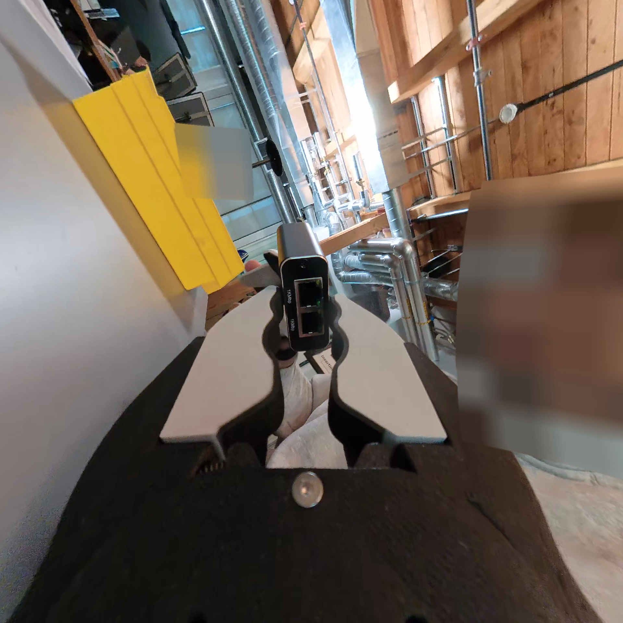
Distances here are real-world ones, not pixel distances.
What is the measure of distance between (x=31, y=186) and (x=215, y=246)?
0.267 m

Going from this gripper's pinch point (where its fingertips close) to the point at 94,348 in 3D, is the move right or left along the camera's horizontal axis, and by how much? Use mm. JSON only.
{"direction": "left", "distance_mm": 106}

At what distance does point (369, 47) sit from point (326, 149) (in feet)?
7.100

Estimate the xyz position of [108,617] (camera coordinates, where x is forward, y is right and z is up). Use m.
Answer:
(0.037, -0.029, -0.043)

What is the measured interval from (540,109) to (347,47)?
1681mm

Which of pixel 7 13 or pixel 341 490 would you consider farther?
pixel 7 13

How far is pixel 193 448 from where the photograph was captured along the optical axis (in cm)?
6.1

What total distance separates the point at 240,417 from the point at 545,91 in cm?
306.9

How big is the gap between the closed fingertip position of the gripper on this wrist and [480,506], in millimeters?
110

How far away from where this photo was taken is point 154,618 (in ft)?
0.120

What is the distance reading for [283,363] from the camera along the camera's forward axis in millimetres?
344

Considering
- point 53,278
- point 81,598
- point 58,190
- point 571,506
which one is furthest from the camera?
point 571,506

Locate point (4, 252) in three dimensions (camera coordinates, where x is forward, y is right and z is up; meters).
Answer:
(0.105, -0.123, 0.024)

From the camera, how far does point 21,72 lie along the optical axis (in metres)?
0.218

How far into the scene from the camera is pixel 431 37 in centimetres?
247.0

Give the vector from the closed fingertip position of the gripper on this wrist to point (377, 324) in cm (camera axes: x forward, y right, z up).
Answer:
(-4.3, 2.7, -1.4)

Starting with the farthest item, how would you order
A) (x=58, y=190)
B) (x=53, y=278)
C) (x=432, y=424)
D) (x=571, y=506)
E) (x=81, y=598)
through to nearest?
(x=571, y=506)
(x=58, y=190)
(x=53, y=278)
(x=432, y=424)
(x=81, y=598)

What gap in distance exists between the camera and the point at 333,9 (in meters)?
2.258

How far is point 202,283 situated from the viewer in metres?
0.431

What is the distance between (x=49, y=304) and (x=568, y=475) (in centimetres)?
38.9

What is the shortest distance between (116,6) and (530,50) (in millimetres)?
5956

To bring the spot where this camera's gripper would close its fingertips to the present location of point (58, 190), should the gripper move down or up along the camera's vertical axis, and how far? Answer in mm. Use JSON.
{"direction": "up", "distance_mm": 72}

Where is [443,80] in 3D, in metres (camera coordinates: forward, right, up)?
(2.510, 1.264, 2.217)

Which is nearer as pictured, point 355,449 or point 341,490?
point 341,490

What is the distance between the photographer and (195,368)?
8.2cm

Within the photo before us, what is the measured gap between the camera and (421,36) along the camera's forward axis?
254.4cm

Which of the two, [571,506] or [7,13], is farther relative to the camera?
[7,13]
